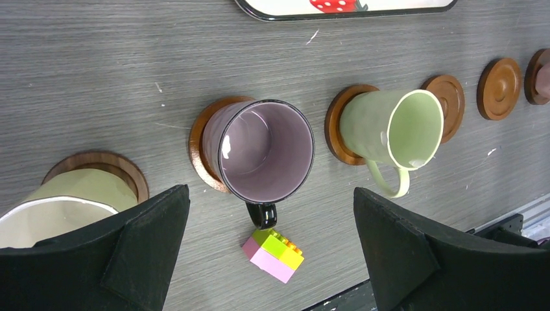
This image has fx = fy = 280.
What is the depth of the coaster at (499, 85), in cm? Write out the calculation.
Actual size: about 10.8 cm
Edge pixels: (499, 59), (499, 120)
Size in the image = 120 - 59 = 61 px
Depth = focal length * actual size / size in the image = 280 * 10.8 / 61 = 49.6 cm
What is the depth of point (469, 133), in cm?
49.8
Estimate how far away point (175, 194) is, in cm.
13.0
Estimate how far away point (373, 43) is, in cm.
37.5
